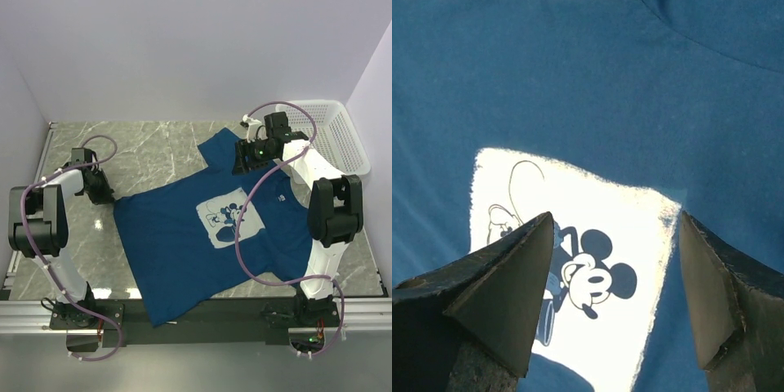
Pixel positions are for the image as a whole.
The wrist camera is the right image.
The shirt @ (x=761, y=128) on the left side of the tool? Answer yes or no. No
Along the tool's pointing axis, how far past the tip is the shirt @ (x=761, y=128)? Around 7 centimetres
